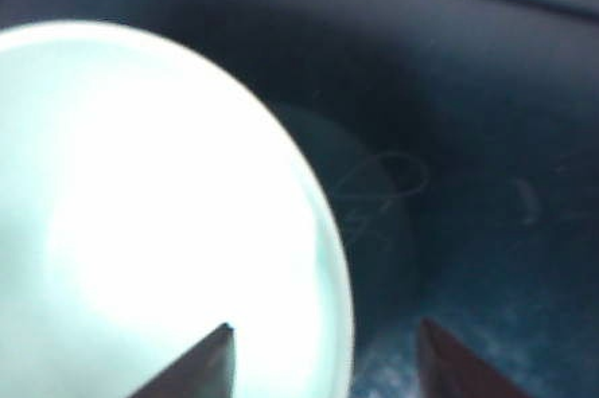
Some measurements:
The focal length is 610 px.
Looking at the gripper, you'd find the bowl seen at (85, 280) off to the left in this shot.
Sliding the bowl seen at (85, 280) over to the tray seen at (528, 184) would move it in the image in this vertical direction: up.
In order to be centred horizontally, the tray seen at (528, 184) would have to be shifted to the left.
